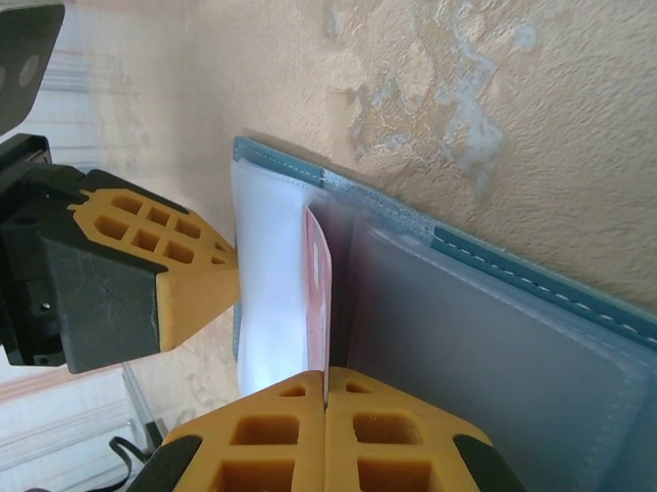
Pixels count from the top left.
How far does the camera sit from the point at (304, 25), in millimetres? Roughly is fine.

Close to 114 millimetres.

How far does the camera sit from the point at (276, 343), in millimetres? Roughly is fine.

Close to 147 millimetres.

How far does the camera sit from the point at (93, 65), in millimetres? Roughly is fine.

Close to 419 millimetres.

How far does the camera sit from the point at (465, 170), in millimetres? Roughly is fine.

Close to 79 millimetres.

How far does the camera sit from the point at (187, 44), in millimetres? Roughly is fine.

Close to 191 millimetres.

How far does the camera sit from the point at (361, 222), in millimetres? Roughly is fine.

Close to 105 millimetres.

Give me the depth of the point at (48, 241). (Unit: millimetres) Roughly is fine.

Close to 117 millimetres.

